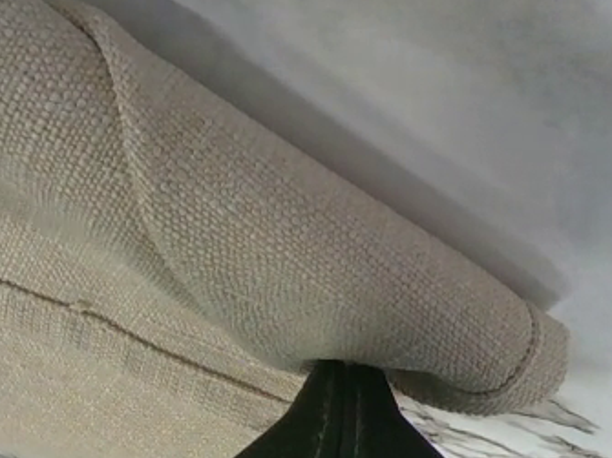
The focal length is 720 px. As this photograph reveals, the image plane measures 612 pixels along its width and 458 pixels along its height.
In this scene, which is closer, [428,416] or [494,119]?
[494,119]

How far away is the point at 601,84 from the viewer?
0.292 feet

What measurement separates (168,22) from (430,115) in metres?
0.038

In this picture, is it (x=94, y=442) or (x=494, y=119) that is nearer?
(x=494, y=119)

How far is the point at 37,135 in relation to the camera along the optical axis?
0.093 metres

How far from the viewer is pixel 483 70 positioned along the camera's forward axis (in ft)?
0.303

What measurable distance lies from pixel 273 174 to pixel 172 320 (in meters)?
0.059

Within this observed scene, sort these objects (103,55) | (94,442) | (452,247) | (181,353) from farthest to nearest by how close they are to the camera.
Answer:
(94,442) > (181,353) > (452,247) > (103,55)

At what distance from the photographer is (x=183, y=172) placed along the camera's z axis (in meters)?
0.095

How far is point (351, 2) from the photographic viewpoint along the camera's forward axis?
0.297ft

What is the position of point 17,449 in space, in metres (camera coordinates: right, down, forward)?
(-0.089, 0.068, 0.226)

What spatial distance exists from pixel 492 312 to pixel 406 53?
0.041 meters

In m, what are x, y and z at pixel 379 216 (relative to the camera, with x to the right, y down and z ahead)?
(0.011, -0.002, 0.105)

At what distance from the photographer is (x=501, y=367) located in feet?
0.356

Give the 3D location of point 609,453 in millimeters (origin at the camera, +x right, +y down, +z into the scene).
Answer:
(71, 53, 159)

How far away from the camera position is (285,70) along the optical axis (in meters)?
0.101

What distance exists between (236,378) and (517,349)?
0.074m

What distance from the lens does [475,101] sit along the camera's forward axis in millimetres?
96

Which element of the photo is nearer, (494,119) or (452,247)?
(494,119)

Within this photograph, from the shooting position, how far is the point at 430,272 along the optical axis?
0.105 metres

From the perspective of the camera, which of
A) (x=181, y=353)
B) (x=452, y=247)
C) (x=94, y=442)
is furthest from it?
(x=94, y=442)
